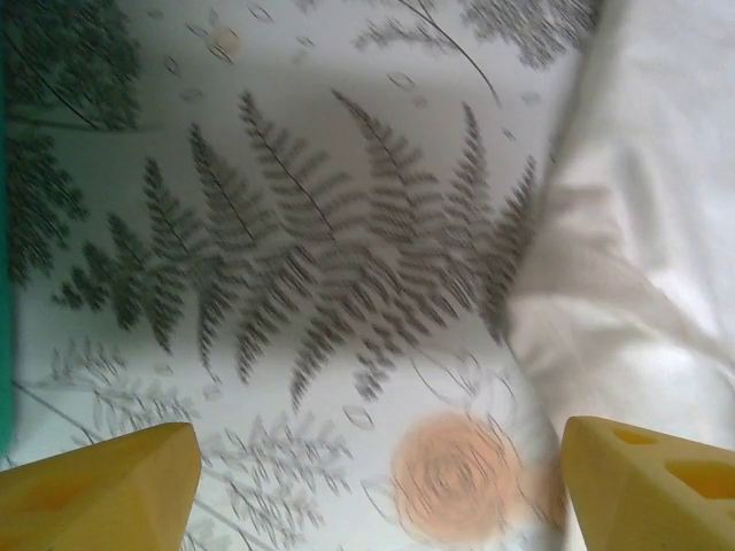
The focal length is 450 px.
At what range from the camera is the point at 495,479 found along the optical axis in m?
0.141

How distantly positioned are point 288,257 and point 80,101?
0.276ft

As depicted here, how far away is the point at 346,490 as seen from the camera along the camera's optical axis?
5.47 inches

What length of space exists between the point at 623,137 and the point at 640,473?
11.9cm

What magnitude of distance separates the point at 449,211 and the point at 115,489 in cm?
11.4

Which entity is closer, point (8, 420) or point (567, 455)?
point (567, 455)

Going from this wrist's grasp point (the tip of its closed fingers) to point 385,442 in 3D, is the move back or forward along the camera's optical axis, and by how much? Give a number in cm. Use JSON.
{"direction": "forward", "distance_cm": 4.6}

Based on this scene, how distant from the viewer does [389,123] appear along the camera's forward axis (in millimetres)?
146

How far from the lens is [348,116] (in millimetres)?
145

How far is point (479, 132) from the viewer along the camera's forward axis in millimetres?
147

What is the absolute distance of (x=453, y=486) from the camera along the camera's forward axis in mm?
140

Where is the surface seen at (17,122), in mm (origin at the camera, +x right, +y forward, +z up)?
(-113, 142, 49)

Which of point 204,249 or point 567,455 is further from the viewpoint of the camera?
point 204,249

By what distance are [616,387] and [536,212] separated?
0.062 meters

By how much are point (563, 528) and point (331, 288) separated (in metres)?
0.106

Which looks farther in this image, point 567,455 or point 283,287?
point 283,287

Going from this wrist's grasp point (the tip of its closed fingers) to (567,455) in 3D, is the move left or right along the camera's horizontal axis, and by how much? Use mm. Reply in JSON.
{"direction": "right", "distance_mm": 39}

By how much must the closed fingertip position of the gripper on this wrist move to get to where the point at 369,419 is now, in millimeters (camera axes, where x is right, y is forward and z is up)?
(-3, 47, -11)

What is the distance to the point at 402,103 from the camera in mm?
146

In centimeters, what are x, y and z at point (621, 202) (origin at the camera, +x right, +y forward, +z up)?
(8.3, 14.7, 2.4)

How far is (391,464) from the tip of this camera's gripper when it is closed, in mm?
52

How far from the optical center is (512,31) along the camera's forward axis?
149 mm

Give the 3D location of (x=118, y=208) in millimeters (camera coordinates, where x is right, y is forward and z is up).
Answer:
(-80, 141, 22)

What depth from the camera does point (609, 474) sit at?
0.076 meters

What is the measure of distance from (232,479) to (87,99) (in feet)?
0.425
